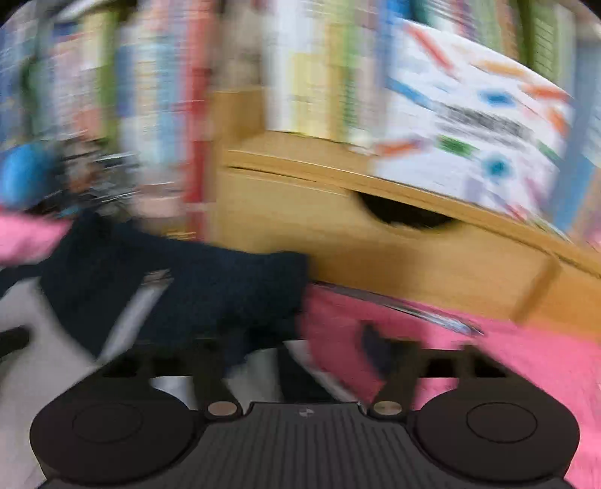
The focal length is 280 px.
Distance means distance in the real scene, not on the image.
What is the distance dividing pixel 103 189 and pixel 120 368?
0.219 metres

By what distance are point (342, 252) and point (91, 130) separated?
255 millimetres

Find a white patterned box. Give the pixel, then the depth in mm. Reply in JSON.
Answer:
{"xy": [474, 123], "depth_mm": 115}

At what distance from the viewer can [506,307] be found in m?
0.163

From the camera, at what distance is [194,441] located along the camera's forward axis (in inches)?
1.76

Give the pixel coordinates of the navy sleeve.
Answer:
[211, 293]

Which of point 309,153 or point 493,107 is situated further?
point 309,153

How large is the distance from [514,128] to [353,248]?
12.2 cm

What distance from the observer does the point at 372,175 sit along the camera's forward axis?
5.67 inches

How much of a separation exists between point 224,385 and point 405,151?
13.5cm

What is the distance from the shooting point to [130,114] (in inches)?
7.43

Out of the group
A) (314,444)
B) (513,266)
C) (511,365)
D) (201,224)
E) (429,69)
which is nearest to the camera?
(314,444)

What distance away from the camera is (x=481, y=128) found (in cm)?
11.5

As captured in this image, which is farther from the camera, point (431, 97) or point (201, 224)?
point (201, 224)

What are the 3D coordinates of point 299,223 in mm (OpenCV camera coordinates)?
(-3, -23, 167)

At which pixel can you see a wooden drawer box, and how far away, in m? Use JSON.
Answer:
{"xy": [375, 240], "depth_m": 0.163}

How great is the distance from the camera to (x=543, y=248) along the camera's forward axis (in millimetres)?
137

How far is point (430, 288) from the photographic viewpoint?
17.2 centimetres

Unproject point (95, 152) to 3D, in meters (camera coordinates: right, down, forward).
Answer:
(-0.199, -0.105, 0.198)

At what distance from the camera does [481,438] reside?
4.0 cm
